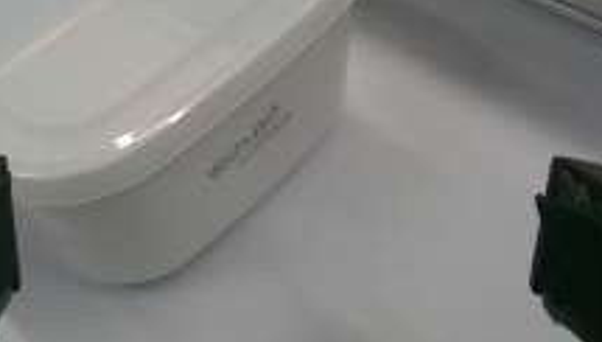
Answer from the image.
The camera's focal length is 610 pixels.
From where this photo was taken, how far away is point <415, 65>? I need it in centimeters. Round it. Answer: roughly 21 centimeters
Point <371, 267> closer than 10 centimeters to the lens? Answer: no
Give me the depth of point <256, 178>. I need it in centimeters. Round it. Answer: roughly 17 centimeters
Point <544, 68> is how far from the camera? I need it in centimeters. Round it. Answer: roughly 21 centimeters
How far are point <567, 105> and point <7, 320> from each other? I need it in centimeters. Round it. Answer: roughly 18 centimeters
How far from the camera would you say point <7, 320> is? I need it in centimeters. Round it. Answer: roughly 17 centimeters
